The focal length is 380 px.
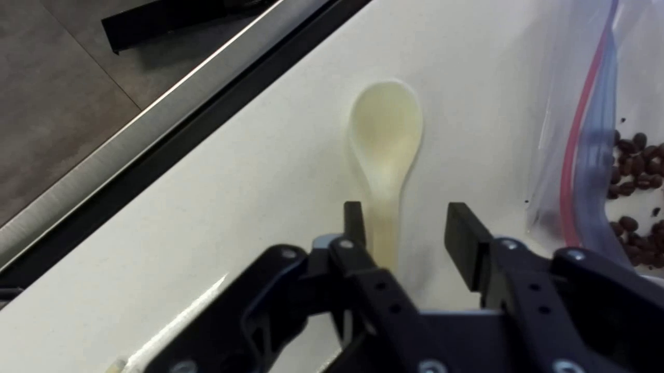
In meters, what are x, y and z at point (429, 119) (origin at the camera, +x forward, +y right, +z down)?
(0.196, 0.049, -0.035)

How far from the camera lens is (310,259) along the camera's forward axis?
12.5 cm

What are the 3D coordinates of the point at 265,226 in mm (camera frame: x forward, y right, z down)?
(186, -34, 19)

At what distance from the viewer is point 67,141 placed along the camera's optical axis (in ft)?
3.180

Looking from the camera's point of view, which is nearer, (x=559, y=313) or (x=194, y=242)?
(x=559, y=313)

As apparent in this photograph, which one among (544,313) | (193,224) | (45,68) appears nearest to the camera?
(544,313)

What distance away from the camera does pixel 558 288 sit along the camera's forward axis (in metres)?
0.112

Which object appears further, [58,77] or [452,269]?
[58,77]

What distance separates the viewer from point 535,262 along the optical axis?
118 mm

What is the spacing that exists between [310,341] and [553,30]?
0.685 ft

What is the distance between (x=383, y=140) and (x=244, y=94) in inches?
3.66

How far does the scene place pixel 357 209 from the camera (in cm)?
15.4

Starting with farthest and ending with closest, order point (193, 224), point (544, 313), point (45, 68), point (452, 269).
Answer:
point (45, 68) → point (452, 269) → point (193, 224) → point (544, 313)

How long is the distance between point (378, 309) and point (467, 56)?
157 millimetres

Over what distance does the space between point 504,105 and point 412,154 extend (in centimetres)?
6.0

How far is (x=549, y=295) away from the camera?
9.3 cm

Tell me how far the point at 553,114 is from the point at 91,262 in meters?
0.245

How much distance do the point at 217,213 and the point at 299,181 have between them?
1.64 inches

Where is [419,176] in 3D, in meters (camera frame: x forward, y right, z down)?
(0.197, 0.044, -0.006)

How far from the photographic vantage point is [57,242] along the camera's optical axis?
0.217 m

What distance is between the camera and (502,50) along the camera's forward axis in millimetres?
200

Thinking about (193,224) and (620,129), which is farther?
(620,129)

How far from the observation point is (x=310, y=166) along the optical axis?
7.36 inches
